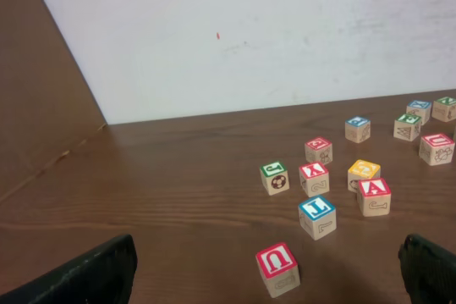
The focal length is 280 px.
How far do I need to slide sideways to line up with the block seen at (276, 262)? 10 millimetres to the right
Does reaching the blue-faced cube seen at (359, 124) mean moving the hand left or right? right
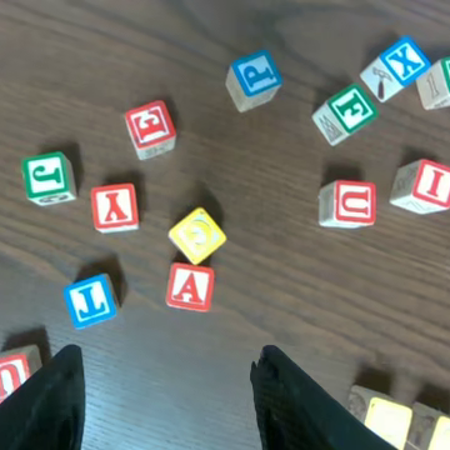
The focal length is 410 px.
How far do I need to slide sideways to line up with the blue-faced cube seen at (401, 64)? 177 millimetres to the right
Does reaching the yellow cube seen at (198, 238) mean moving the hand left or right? right
